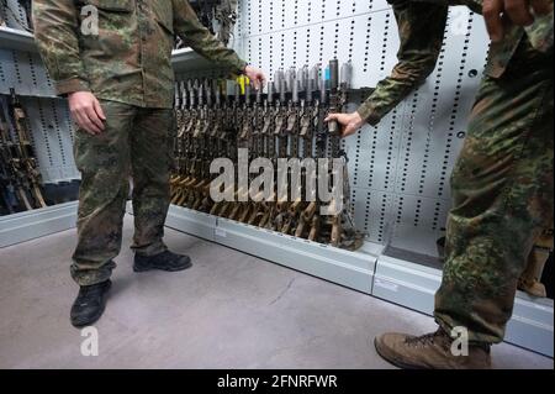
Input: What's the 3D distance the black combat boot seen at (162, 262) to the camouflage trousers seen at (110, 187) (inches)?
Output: Somewhere around 19.6 inches.
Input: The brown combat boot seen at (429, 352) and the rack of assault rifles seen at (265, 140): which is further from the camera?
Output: The rack of assault rifles is farther.
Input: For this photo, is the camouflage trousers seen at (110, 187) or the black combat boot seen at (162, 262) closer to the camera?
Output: I'd say the camouflage trousers.
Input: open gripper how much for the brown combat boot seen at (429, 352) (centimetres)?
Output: Approximately 10.7 centimetres.
